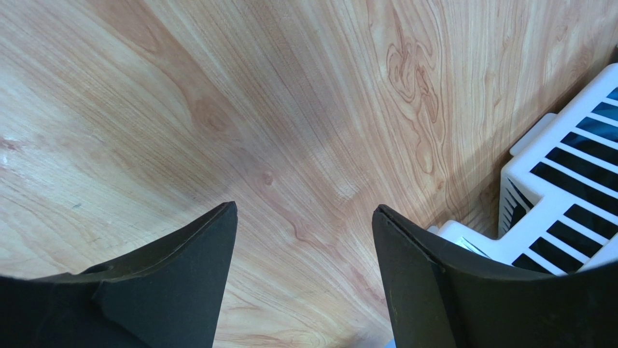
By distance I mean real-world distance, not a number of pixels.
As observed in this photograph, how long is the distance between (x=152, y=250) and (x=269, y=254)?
0.124 metres

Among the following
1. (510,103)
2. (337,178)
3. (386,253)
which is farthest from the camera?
(510,103)

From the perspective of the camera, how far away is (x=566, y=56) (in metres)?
0.280

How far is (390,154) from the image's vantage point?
0.220m

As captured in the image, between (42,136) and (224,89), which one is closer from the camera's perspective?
(42,136)

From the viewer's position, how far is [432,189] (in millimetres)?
280

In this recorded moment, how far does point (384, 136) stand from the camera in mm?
205

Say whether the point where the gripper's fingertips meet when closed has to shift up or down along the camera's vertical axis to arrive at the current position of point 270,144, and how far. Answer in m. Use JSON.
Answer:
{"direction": "up", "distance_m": 0.032}

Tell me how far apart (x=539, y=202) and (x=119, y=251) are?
318mm

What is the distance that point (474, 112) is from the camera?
0.818ft

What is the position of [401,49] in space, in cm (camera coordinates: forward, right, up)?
(17.4, 5.4, 6.9)

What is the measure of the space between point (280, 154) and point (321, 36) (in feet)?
0.203

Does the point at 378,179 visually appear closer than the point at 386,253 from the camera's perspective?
No

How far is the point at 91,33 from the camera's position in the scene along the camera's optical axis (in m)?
0.100

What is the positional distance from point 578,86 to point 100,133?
0.434 m

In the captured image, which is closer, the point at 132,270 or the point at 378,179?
the point at 132,270

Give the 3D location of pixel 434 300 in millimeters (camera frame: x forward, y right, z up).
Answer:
(78, 33, -32)

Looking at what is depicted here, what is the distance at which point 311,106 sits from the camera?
16.2 cm

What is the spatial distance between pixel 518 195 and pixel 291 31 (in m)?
0.293

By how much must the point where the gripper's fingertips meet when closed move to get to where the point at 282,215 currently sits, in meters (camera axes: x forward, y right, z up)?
(0.045, -0.013, -0.009)

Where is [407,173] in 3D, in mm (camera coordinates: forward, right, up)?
(244, 81, -1)

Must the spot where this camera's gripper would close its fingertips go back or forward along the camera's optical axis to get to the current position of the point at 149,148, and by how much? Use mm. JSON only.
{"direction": "back", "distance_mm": 20}

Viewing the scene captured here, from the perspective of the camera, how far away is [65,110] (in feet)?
0.352

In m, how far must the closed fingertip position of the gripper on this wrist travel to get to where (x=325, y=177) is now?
0.051

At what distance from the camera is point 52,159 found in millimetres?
113

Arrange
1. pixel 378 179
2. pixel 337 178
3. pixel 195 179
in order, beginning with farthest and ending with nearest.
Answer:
pixel 378 179 → pixel 337 178 → pixel 195 179

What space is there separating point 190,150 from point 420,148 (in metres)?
0.169
